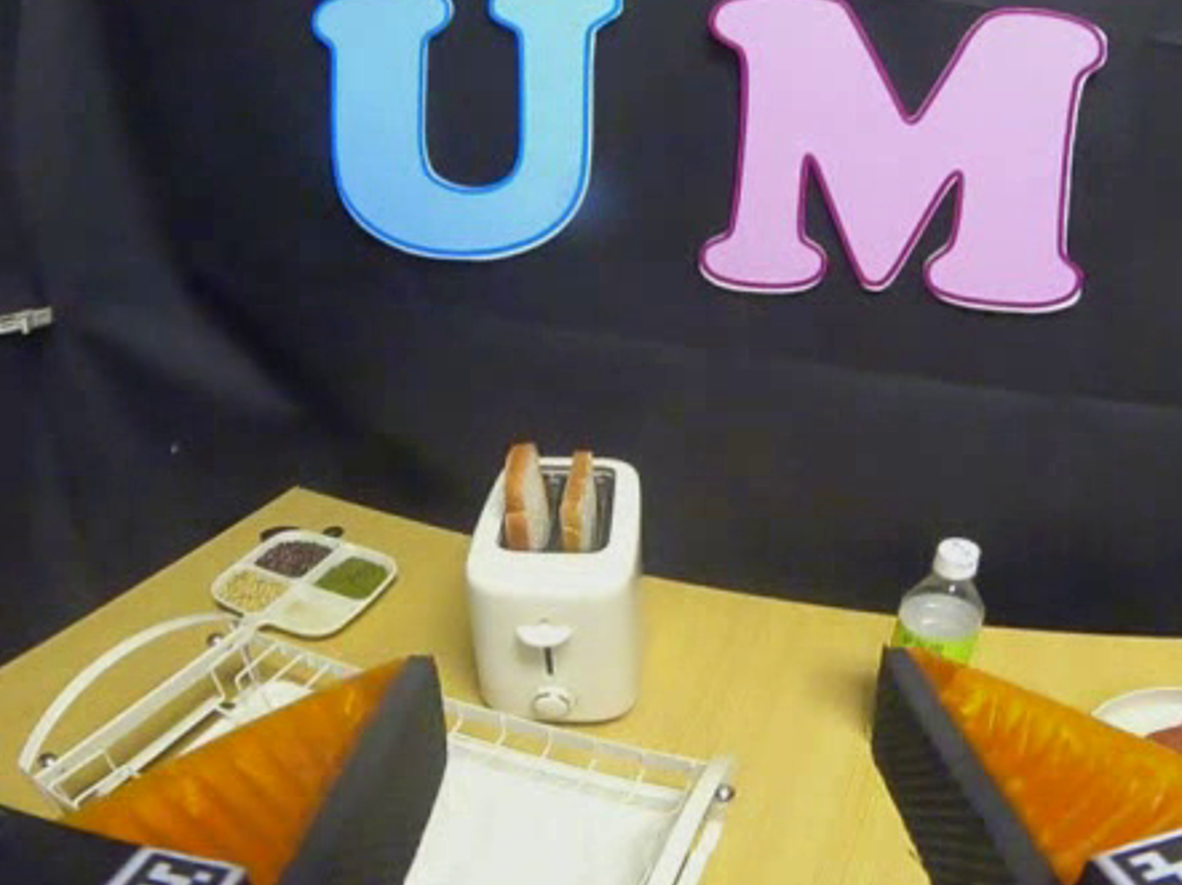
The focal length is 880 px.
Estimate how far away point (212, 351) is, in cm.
96.2
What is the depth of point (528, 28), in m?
0.772
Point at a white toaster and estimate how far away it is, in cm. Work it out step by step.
Position in the image: (552, 600)
Edge pixels: (469, 589), (635, 589)
Size in pixels = 635 - 469 = 166 px
Physical size: about 11.3 cm
Depth = focal length * physical size / size in pixels = 880 * 11.3 / 166 = 59.9 cm
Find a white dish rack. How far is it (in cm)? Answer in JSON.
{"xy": [576, 822], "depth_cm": 49.8}
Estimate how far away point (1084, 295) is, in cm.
73.6
